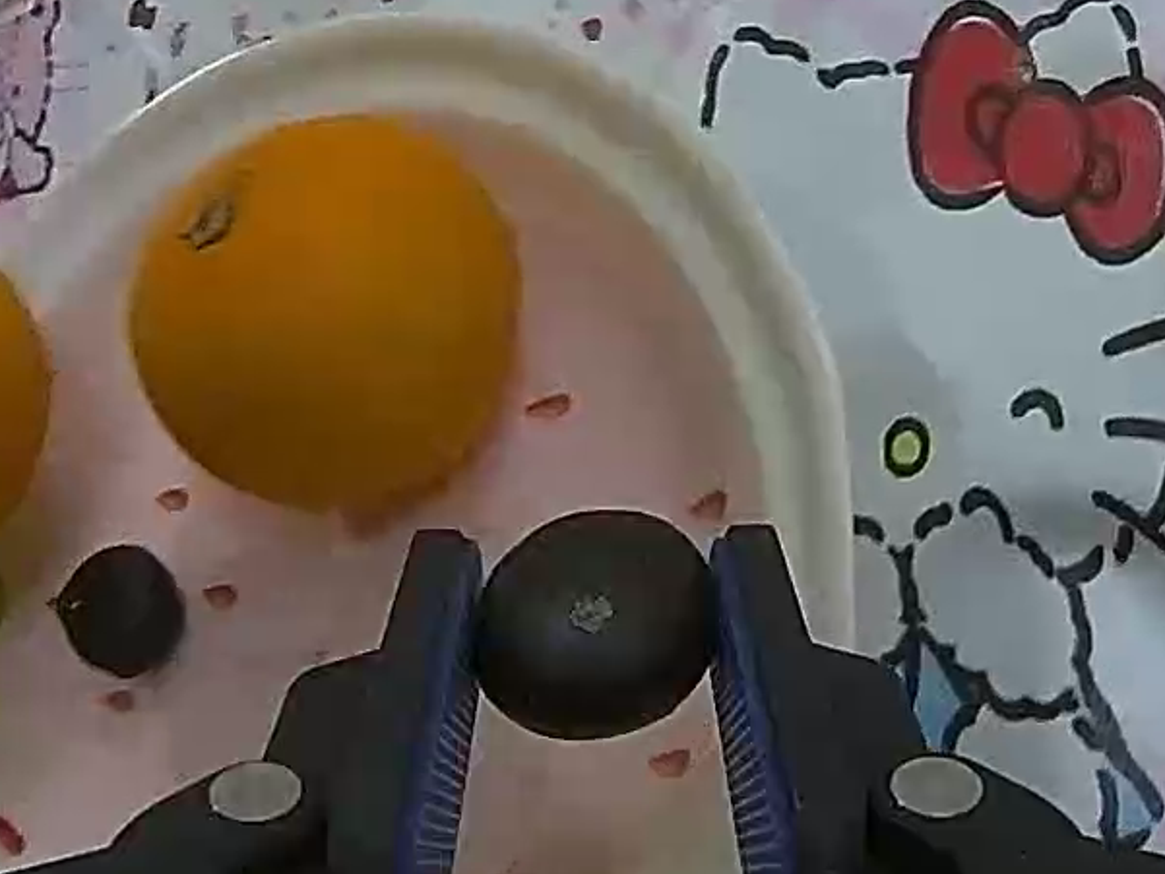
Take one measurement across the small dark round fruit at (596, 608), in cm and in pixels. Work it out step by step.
Physical span ≈ 2.2 cm
Endpoints: (596, 512), (596, 741)
Span in the image = 741 - 512 = 229 px
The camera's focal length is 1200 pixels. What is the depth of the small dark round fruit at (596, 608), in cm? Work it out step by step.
Depth = focal length × physical span / span in the image = 1200 × 2.2 / 229 = 11.5 cm
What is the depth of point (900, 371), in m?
0.155
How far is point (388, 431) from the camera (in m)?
0.167
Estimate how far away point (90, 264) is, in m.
0.229
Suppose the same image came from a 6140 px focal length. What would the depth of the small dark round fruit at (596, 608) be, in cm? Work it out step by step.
Depth = focal length × physical span / span in the image = 6140 × 2.2 / 229 = 59.0 cm
